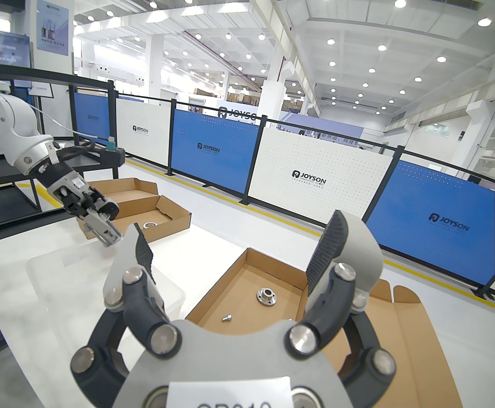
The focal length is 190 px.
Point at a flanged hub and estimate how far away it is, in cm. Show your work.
Pixel: (267, 297)
Edge pixels: (256, 297), (276, 297)
Size in the image = 276 - 256 = 20 px
Physical size ≈ 5.0 cm
Distance from the camera = focal length × physical size / size in the image = 190 × 5.0 / 20 = 47.5 cm
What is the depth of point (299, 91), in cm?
521.5
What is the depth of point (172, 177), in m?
2.080
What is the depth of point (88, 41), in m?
4.209
